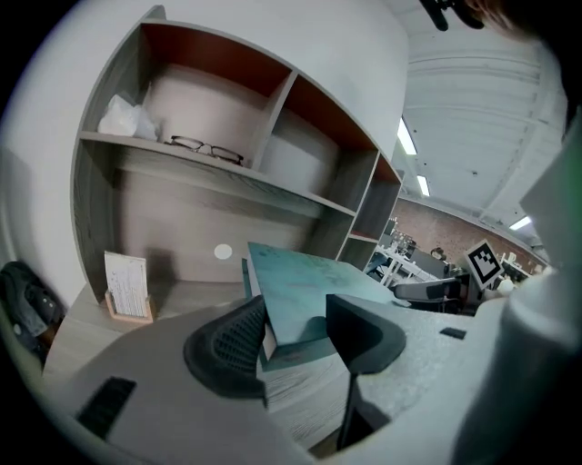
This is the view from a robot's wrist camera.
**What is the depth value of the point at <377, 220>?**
0.540 m.

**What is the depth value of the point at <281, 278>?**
0.121 m.

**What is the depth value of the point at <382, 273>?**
2.719 m.

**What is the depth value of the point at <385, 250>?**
2.144 m.

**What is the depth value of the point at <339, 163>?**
0.441 m.

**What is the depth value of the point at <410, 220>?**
4.076 m.

